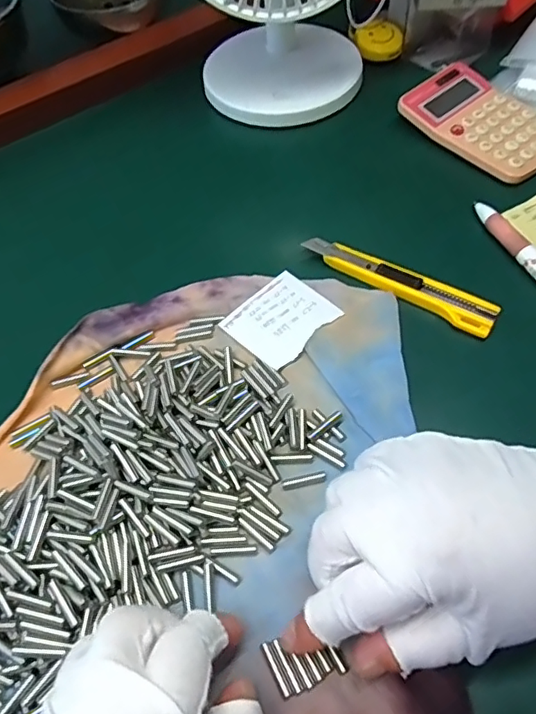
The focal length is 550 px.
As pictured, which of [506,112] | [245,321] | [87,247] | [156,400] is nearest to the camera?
[156,400]

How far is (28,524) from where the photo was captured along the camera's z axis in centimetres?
26.6

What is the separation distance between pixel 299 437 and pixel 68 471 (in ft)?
0.397

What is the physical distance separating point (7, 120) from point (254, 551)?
0.416 metres

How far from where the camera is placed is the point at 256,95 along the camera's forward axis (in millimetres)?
453

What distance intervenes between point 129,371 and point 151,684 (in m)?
0.184

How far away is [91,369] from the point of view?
332mm

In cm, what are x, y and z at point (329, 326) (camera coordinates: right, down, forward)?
(3.7, -1.8, 33.2)

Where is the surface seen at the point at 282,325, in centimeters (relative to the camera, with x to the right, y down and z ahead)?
(0.9, -1.9, 33.6)

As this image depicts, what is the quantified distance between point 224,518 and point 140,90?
1.471 feet

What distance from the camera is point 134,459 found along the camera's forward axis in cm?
28.3

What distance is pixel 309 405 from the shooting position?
307 millimetres

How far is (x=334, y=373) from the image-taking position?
12.38 inches

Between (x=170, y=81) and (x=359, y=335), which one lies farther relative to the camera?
(x=170, y=81)

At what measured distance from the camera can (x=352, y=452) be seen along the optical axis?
0.953 ft

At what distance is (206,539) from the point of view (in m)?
0.270

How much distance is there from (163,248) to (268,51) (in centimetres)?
23.1

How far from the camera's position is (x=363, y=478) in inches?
9.01

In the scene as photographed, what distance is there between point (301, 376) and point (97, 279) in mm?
380

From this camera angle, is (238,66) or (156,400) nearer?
(156,400)

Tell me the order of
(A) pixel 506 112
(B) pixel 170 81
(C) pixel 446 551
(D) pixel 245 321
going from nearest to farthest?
1. (C) pixel 446 551
2. (D) pixel 245 321
3. (A) pixel 506 112
4. (B) pixel 170 81

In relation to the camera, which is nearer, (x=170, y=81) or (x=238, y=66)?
(x=238, y=66)

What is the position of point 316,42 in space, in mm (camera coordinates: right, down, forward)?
(43, -278, 485)
